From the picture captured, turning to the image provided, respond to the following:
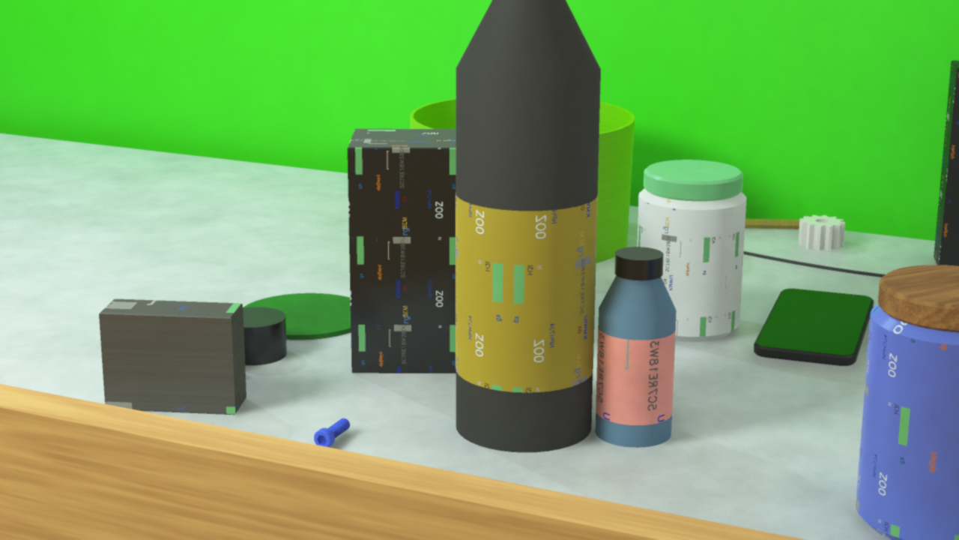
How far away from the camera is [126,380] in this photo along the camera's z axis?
1.06 metres

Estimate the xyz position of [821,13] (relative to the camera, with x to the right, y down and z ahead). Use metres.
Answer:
(0.316, -0.237, 1.489)

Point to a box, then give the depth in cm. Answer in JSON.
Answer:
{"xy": [402, 250], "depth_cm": 110.9}

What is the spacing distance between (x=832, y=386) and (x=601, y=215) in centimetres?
33.1

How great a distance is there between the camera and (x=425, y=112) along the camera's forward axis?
1.48m

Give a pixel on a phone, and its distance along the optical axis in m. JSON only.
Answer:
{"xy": [815, 327], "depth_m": 1.210}

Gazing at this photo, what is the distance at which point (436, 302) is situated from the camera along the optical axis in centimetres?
111.9

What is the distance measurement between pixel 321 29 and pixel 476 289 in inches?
31.38

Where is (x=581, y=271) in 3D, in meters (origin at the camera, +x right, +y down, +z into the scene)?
(0.062, 0.001, 0.984)

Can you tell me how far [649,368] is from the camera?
99.6 cm

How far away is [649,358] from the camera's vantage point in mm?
994

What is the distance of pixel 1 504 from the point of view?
63.5cm

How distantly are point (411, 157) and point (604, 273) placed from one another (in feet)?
1.08

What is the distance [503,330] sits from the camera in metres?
0.98

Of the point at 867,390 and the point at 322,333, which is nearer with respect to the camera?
the point at 867,390

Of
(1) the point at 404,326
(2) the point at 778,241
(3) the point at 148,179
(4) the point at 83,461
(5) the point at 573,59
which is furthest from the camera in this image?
(3) the point at 148,179

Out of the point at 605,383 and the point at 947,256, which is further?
the point at 947,256

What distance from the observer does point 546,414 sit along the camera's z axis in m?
1.00

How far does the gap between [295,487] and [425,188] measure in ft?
1.78
